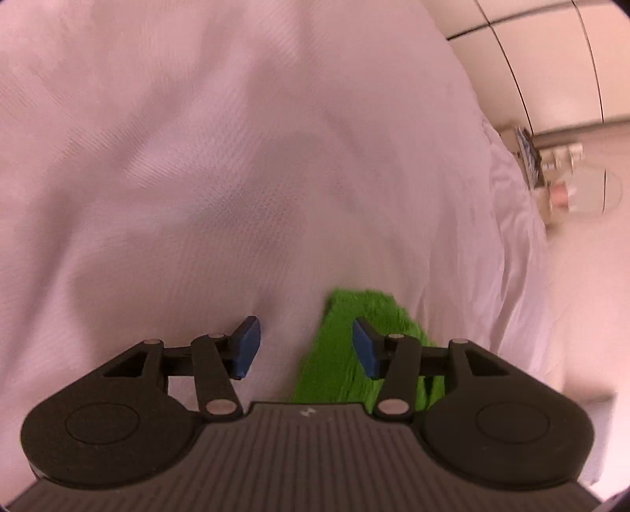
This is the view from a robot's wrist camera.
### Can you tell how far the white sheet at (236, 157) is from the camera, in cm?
12.4 centimetres

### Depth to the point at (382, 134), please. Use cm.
22.4 centimetres

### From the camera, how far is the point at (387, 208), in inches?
8.6 inches

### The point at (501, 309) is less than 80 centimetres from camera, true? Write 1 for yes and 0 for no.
1

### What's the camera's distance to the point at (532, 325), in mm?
551 millimetres

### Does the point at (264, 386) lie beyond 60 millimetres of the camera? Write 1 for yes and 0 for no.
1

